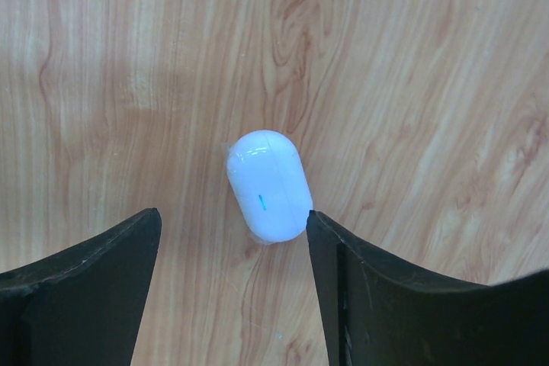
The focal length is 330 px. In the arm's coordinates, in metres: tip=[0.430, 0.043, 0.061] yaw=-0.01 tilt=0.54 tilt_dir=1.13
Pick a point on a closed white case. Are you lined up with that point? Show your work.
Closed white case: pixel (267, 185)
Where the gripper would land: (215, 182)
Offset right in the image ≈ 0.024 m
Offset up in the image ≈ 0.005 m
Image right, in the arm's axes = (cos(yaw), sin(yaw)) = (cos(-0.01), sin(-0.01)) = (1.000, -0.010)
Image up, in the arm's axes = (-sin(yaw), cos(yaw)) = (0.010, 1.000)
Move = offset right · image right + offset up · image up = 0.024 · (1.000, -0.010) + 0.005 · (0.010, 1.000) = (0.024, 0.005) m
Goal = tip + move = (0.430, 0.043) + (0.024, 0.005) = (0.454, 0.048) m
Distance to move = √(0.024² + 0.005²) = 0.025 m
Lined up (within 0.02 m)? 0.025 ≥ 0.02, so no
